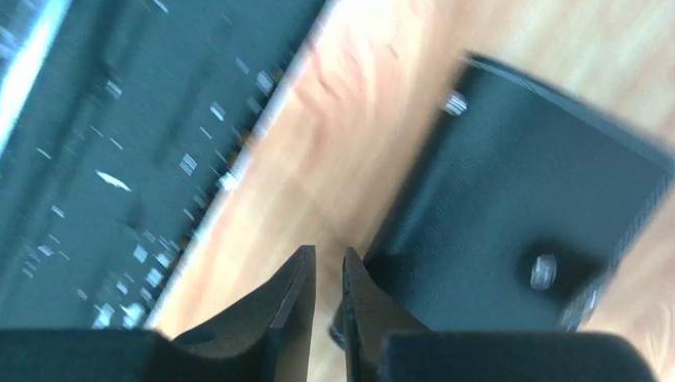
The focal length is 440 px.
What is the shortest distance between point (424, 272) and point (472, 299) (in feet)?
0.064

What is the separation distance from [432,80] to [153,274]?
0.117m

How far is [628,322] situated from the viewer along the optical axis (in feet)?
0.570

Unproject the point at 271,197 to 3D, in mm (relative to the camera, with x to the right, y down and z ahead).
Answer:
(-23, 2, 152)

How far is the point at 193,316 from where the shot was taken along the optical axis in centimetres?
16.2

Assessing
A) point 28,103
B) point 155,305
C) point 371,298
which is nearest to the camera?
point 371,298

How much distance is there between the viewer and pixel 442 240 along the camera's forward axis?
0.147 m

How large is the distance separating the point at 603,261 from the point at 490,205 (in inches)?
1.89

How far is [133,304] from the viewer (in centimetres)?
15.9

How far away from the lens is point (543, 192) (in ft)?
0.471

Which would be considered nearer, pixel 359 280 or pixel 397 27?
pixel 359 280

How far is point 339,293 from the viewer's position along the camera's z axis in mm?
162

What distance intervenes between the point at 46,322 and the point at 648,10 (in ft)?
0.767

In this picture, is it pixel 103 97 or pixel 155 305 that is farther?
pixel 155 305

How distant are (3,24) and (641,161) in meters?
0.207

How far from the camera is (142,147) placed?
0.144 m

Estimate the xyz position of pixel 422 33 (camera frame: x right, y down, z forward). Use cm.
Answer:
(2.7, -5.0, 14.1)

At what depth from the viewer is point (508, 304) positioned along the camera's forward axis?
0.151 meters

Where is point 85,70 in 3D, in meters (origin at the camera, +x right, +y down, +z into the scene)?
(-0.077, -0.037, 0.136)

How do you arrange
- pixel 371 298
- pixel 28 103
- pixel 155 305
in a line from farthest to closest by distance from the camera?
pixel 155 305 → pixel 28 103 → pixel 371 298

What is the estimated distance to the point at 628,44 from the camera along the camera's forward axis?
0.476 ft

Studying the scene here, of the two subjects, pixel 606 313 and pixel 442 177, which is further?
pixel 606 313

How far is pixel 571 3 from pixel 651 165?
0.063m
